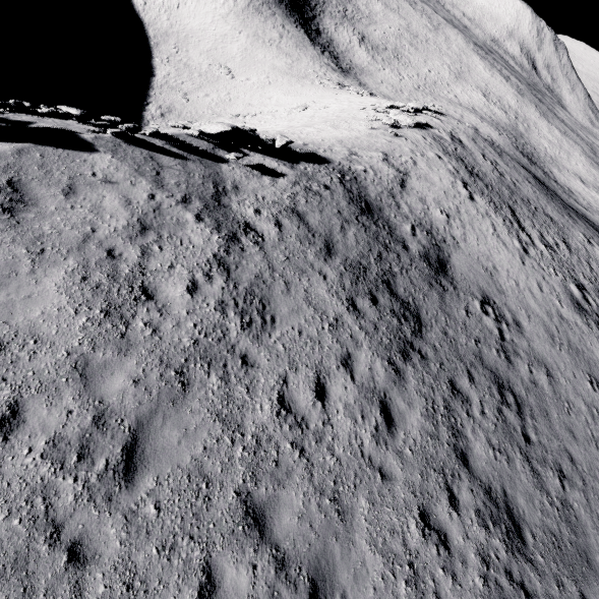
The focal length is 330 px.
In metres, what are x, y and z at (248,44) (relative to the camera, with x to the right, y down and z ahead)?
(-8.99, -45.60, 57.85)

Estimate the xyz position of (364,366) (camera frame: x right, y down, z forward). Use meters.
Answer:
(1.83, 1.87, 9.08)

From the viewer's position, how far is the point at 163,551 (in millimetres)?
5229

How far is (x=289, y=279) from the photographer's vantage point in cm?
978

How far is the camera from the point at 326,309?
9.72 m

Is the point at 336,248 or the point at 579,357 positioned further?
the point at 579,357

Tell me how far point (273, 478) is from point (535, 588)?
6812mm

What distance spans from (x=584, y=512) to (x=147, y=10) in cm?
8038

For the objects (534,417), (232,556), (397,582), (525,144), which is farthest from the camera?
(525,144)

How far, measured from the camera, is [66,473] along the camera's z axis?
5.29 meters

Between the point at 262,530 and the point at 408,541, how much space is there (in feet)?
10.7

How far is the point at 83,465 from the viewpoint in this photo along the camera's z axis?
543cm

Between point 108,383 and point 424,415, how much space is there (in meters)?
7.76

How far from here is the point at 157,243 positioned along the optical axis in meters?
8.64

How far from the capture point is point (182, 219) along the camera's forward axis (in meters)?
9.50

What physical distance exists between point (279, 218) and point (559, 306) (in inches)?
625

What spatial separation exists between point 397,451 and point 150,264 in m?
7.64

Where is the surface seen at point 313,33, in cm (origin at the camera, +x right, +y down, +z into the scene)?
(310, -5617, 6786)

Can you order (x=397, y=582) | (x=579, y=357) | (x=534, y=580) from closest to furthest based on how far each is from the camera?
(x=397, y=582), (x=534, y=580), (x=579, y=357)

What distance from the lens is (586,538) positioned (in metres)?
8.89

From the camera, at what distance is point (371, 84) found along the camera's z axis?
215 ft

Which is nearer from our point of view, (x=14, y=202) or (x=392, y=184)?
(x=14, y=202)

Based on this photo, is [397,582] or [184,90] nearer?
[397,582]
